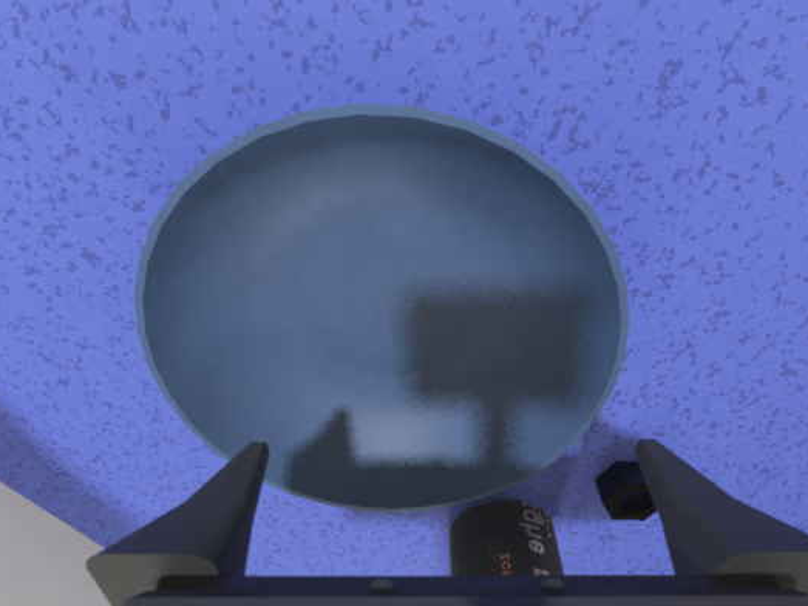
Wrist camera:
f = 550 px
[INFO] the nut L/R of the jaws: right
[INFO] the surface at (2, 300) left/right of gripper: left
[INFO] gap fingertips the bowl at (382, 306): 4.3 inches
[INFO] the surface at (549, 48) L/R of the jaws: right
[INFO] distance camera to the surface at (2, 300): 10.2 inches
